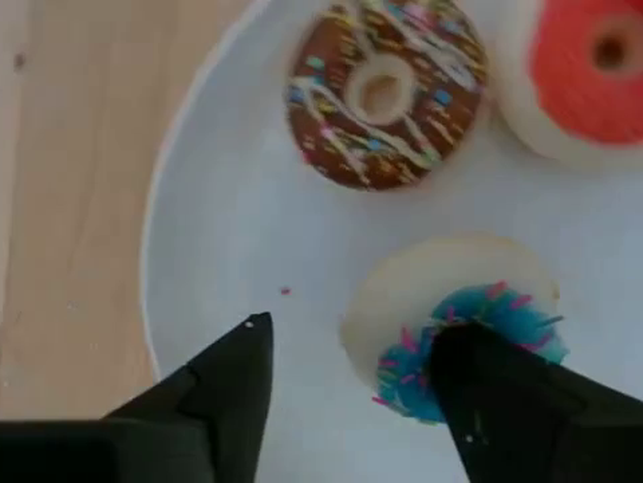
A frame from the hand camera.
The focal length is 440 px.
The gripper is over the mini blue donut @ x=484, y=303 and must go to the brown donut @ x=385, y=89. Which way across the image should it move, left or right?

left

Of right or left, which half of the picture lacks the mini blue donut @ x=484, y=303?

left

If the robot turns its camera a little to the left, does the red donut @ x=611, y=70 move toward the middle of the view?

no

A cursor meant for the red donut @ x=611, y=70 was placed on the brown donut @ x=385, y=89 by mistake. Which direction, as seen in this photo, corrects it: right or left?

right

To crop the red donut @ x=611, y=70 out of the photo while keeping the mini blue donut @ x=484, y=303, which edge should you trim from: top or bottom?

top

